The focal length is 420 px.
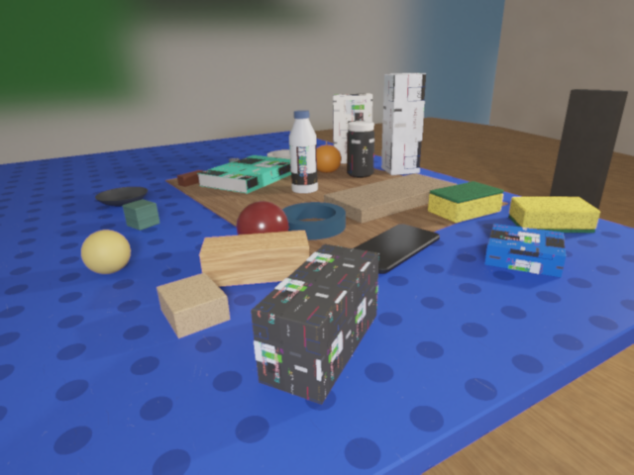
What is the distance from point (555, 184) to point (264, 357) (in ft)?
7.857

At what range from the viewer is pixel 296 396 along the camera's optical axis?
1.096ft

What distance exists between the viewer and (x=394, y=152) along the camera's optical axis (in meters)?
0.920

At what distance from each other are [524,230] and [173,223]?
1.782ft

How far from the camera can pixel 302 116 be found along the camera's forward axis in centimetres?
78.7

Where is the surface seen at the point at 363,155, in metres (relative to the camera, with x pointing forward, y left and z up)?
(0.900, -0.100, 0.177)

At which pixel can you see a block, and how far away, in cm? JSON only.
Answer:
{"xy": [188, 178], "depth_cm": 90.5}

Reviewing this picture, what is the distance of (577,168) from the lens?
2154 millimetres

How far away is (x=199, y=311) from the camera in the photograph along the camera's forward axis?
0.412 meters

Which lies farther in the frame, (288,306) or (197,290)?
(197,290)

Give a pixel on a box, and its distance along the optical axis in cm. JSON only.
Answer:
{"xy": [315, 321], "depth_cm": 30.3}

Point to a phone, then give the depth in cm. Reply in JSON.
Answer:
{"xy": [398, 245], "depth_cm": 56.8}

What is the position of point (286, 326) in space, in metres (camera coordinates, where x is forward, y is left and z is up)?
(0.309, 0.023, -0.066)

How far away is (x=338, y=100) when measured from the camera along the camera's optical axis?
996 millimetres

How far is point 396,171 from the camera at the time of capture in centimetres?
93.9

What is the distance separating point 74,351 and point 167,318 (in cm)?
8.8

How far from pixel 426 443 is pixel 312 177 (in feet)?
1.988

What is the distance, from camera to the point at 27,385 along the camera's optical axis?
35.5cm

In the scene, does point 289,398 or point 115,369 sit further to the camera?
point 115,369
